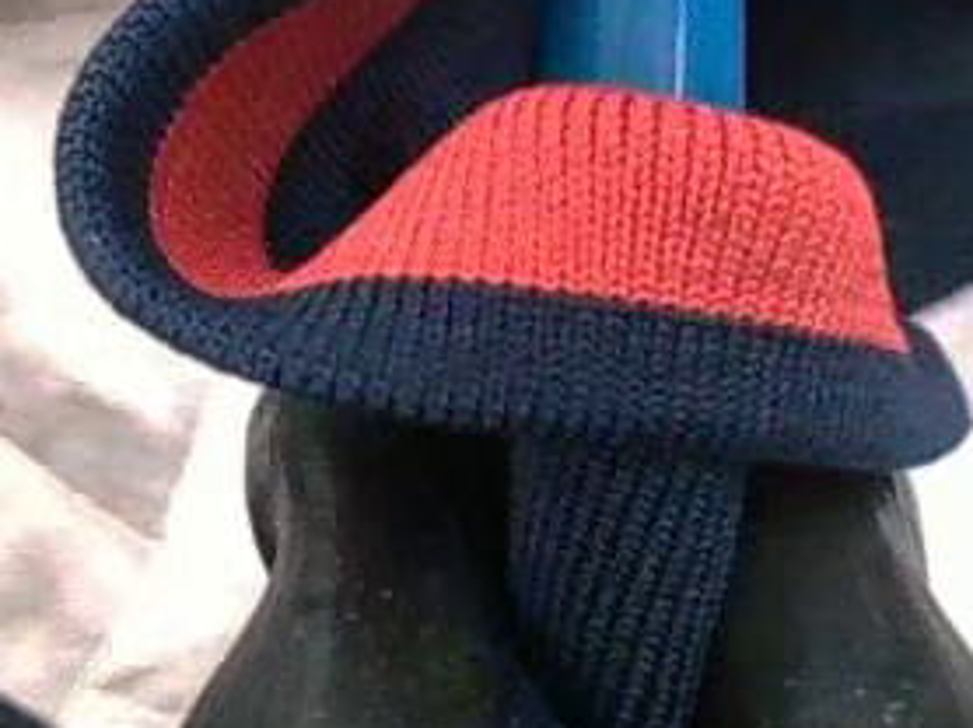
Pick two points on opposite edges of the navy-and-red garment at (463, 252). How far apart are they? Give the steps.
Physical size ≈ 4.4 cm
Endpoints: (95, 55), (863, 467)
Size in pixels = √((863 - 95)² + (467 - 55)²) = 872 px
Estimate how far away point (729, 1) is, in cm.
9.5
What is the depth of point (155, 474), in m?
0.875
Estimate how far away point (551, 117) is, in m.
0.068
